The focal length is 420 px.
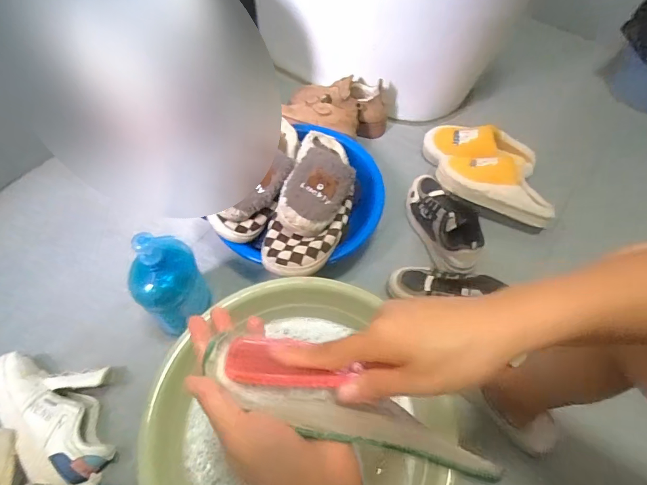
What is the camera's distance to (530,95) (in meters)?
1.15

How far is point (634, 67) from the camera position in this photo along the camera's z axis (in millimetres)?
985

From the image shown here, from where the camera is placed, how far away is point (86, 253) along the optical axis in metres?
0.84

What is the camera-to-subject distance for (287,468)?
24.9 cm

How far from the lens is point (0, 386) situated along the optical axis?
62.3 centimetres

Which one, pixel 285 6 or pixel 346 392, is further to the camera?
pixel 285 6

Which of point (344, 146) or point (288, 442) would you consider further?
point (344, 146)

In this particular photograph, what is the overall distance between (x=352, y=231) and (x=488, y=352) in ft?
1.79

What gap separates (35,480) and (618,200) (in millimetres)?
1452

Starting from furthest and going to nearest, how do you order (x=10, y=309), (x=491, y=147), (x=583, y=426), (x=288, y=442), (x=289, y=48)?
(x=289, y=48), (x=491, y=147), (x=10, y=309), (x=583, y=426), (x=288, y=442)

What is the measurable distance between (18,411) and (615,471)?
2.968 ft

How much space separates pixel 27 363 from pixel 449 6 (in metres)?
1.06

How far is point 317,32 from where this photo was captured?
41.08 inches

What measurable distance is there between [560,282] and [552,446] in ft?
1.74

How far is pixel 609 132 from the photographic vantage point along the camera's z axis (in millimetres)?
1185

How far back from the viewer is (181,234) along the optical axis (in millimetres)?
858

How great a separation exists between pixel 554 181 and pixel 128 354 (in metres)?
1.21

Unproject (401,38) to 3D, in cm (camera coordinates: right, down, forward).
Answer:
(19.3, -50.7, 103.7)

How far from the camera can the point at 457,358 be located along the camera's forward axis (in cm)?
25.7

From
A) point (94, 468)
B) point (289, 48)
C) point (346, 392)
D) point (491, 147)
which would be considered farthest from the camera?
point (289, 48)

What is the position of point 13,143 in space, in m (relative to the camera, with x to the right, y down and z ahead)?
(-0.694, -0.223, 0.937)

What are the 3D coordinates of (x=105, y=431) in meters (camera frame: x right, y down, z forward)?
(-0.349, 0.303, 0.670)

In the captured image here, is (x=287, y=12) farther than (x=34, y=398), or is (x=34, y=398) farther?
(x=287, y=12)
